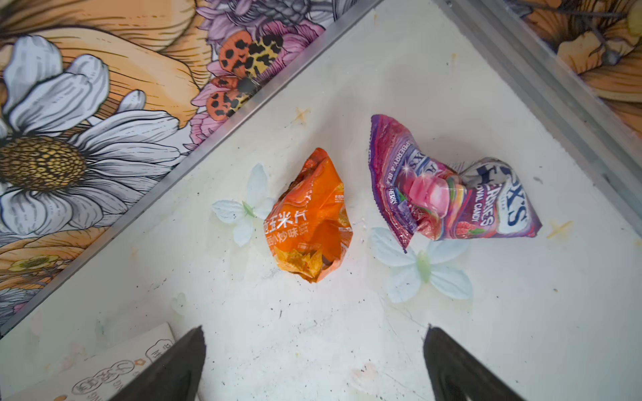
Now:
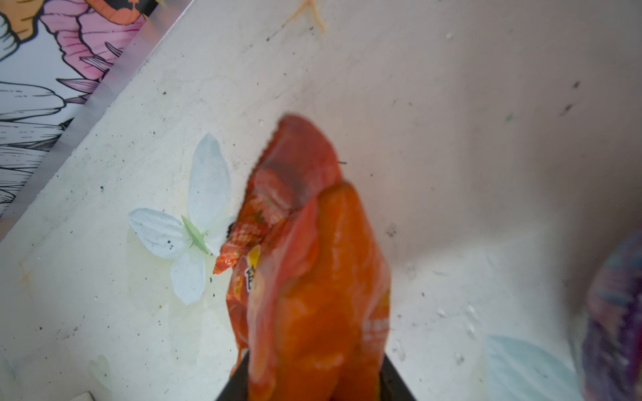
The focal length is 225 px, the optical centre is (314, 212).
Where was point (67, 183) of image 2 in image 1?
[176, 193]
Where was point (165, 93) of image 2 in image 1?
[238, 148]
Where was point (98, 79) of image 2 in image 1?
[199, 144]
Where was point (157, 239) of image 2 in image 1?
[227, 214]
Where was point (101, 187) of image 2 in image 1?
[198, 193]
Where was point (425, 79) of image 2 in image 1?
[340, 139]
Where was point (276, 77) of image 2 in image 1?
[288, 140]
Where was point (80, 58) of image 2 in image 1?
[196, 135]
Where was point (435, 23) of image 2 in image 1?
[341, 122]
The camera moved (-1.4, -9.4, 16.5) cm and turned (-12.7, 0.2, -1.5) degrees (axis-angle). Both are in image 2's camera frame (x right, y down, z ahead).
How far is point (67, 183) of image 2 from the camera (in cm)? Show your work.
In image 1: (176, 193)
Lens distortion: small
With the camera's turn undone = (176, 193) rotated by (12.7, -0.2, 1.5) degrees = (170, 137)
Parallax in x = 170 - 67 = 103 px
Pixels from centre = 170 - 314 = -144 px
Depth = (focal length * move right - pixels from centre * move ahead) / parallax = (225 * (-1.4) - (-144) * 16.5) / 103 = (-315 - (-2376)) / 103 = 2061 / 103 = 20.0 cm
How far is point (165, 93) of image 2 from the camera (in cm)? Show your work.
In image 1: (238, 148)
Lens distortion: small, but non-square pixels can throw off triangulation
Depth ~ 15.1 cm
